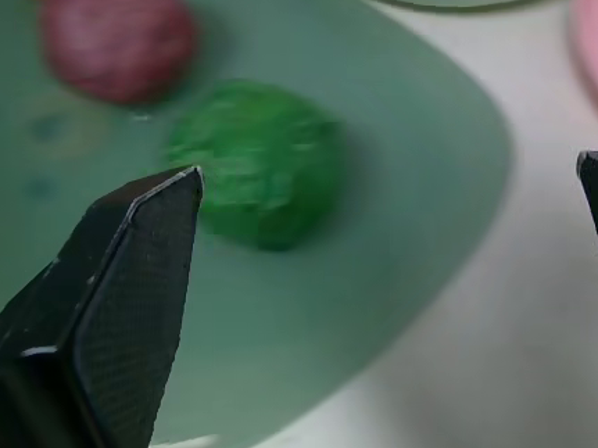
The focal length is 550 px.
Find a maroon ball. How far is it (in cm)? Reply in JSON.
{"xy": [117, 24], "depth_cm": 20.6}
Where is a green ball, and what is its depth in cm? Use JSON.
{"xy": [265, 146], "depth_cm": 16.8}
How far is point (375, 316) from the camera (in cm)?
18.4
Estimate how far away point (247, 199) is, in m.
0.16
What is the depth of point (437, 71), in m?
0.26
